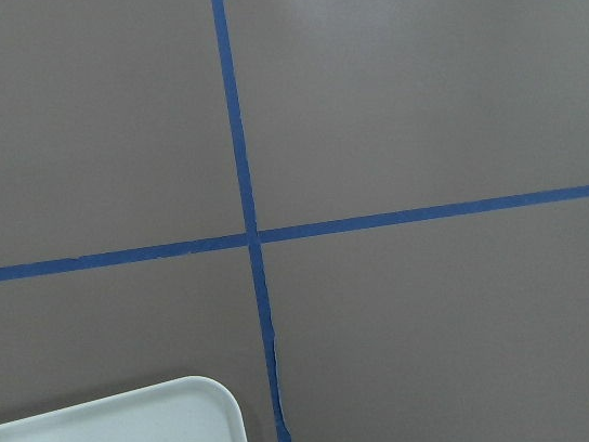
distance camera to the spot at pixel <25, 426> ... 340 millimeters.
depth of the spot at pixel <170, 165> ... 393 millimeters.
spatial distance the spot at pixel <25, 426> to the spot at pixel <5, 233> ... 137 millimeters.
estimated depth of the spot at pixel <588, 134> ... 454 millimeters.
